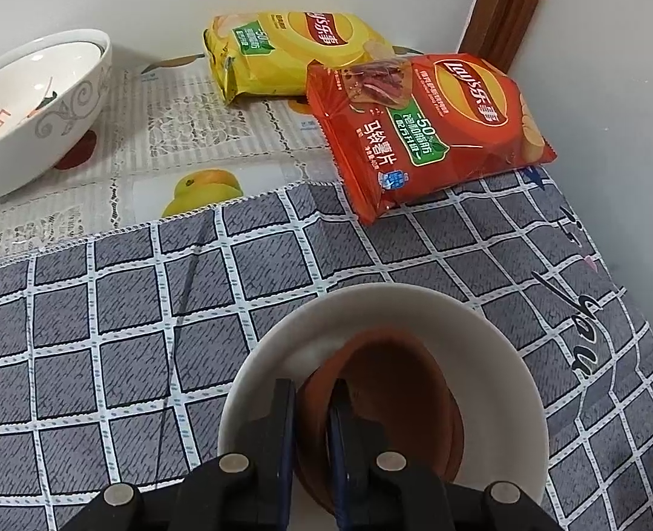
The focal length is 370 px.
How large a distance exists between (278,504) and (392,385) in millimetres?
75

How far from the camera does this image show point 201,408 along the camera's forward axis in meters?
0.158

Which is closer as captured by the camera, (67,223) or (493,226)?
(67,223)

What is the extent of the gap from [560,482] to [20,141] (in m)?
0.379

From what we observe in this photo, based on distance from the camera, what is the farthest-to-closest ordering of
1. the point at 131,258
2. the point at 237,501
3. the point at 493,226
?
the point at 493,226
the point at 131,258
the point at 237,501

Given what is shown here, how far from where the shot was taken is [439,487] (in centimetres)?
6.5

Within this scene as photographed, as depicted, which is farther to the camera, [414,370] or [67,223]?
[67,223]

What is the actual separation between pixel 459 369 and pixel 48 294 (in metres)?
0.220

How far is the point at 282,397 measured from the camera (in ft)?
0.340

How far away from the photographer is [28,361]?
0.149 meters

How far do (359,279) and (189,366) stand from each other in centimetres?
9.9

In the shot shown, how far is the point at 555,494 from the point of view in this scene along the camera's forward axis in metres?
0.152

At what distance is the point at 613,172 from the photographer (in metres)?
0.331

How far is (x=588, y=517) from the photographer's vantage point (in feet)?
0.471

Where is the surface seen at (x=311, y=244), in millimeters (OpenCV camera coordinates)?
(-8, -12, 210)

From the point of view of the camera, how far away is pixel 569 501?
0.150 meters

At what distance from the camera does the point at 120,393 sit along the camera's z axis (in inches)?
6.01

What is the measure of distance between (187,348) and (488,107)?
0.255m

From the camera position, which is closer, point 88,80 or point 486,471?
point 486,471

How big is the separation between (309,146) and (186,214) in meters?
0.109

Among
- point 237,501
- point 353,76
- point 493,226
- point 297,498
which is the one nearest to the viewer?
point 237,501

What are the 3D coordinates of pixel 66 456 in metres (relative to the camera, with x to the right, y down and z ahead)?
(-0.126, 0.090, 0.130)

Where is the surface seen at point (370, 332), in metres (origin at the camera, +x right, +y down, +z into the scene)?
(0.015, 0.022, 0.120)
